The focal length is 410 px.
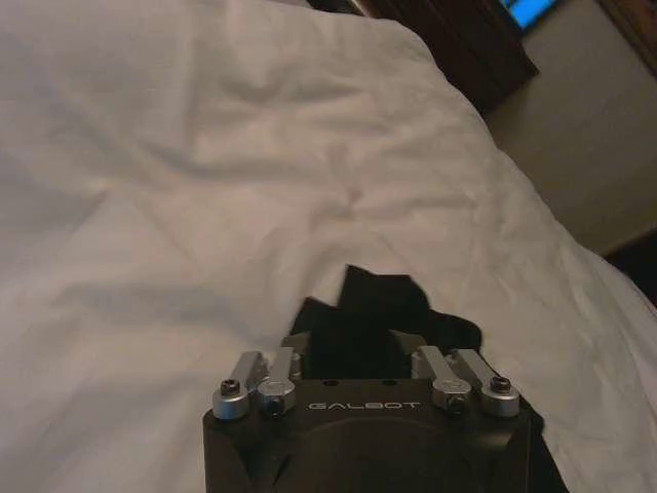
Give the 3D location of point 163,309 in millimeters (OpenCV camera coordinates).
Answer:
(-95, 32, 227)

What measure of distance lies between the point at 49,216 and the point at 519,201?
3.498 ft

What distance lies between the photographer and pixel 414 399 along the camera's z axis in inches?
5.08

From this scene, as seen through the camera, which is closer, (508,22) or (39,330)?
(39,330)

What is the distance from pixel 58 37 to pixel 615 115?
138.36 inches

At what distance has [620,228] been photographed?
3.181 meters

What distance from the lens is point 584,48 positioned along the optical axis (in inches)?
108.31

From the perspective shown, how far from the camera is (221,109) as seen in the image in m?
0.355

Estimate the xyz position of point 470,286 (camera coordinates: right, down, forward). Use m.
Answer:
(0.179, 0.042, 0.524)

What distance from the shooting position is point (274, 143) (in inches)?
15.46

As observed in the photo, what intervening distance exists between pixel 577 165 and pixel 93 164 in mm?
3541

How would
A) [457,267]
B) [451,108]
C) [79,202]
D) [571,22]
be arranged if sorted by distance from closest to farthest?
[79,202], [457,267], [451,108], [571,22]

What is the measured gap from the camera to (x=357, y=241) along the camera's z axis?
0.391m

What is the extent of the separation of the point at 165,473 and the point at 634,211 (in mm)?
3791

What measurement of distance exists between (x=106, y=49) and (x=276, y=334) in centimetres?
21.6

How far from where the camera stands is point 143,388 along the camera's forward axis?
0.199m

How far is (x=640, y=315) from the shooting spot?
1.146 m

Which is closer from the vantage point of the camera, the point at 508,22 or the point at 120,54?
the point at 120,54

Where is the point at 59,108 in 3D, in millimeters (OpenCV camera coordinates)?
(-153, -81, 224)

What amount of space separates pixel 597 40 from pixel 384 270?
3.234m

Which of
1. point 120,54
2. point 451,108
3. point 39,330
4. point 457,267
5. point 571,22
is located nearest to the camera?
point 39,330

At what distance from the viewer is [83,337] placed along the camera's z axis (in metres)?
0.193
